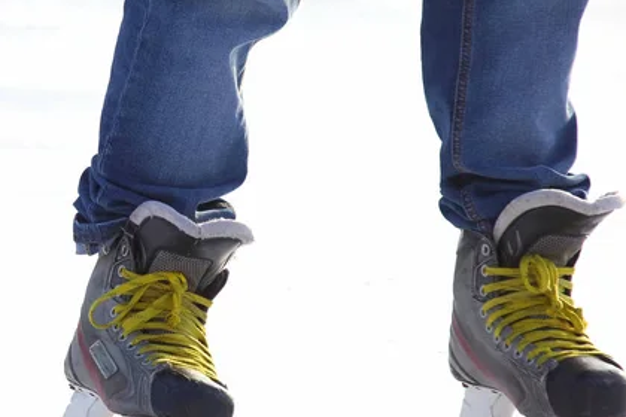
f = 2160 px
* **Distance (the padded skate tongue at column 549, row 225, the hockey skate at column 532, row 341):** 12 cm.
